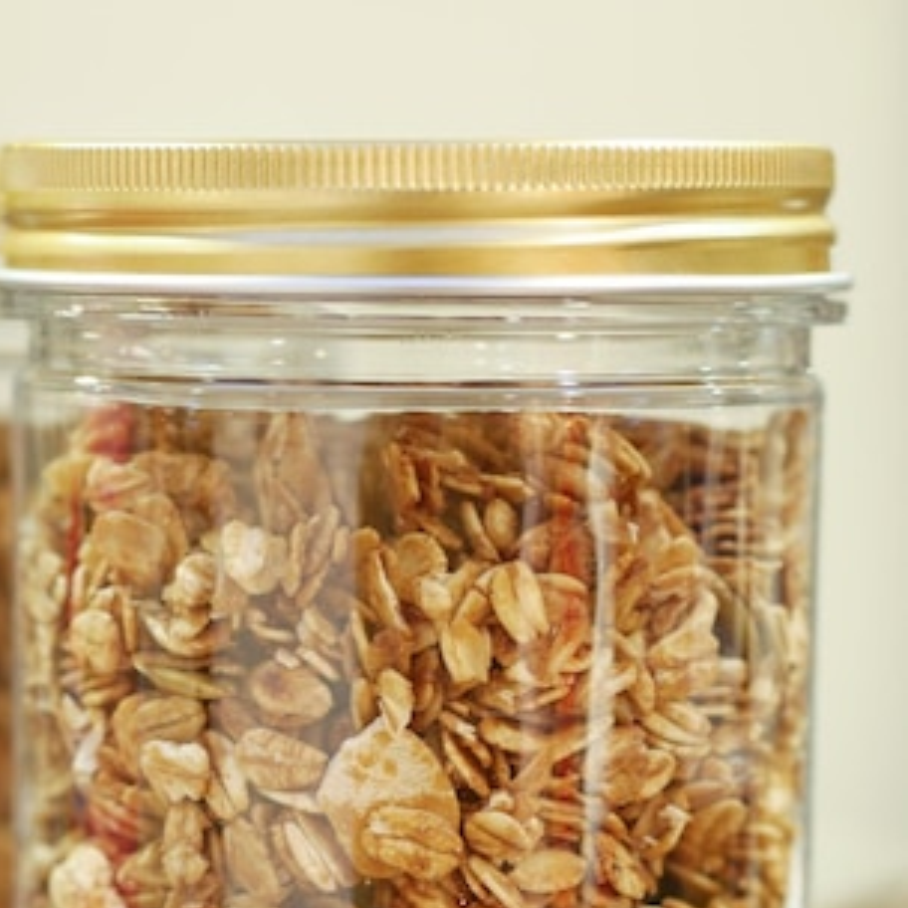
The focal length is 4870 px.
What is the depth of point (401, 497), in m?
0.50
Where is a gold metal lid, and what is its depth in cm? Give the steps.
Pixel: (419, 210)
Edges: (7, 210), (825, 216)
Size in pixels = sqrt((825 - 7)^2 + (216 - 210)^2) = 818 px
Actual size ≈ 8.5 cm
Depth = focal length * actual size / size in pixels = 4870 * 8.5 / 818 = 50.6 cm
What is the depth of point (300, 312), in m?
0.51
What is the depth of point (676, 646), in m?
0.52
